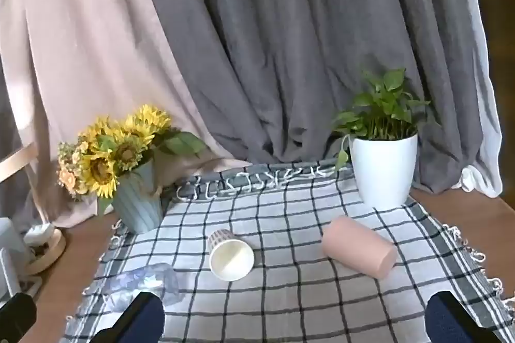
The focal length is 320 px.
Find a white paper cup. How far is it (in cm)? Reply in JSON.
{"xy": [230, 254], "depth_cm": 50.7}
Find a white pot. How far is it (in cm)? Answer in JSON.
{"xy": [382, 166], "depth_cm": 58.0}
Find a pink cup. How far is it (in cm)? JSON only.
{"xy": [348, 243], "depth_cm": 47.7}
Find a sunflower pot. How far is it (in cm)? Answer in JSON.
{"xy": [138, 205], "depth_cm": 64.7}
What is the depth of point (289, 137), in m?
0.76
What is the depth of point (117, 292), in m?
0.43
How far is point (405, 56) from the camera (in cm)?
57.4
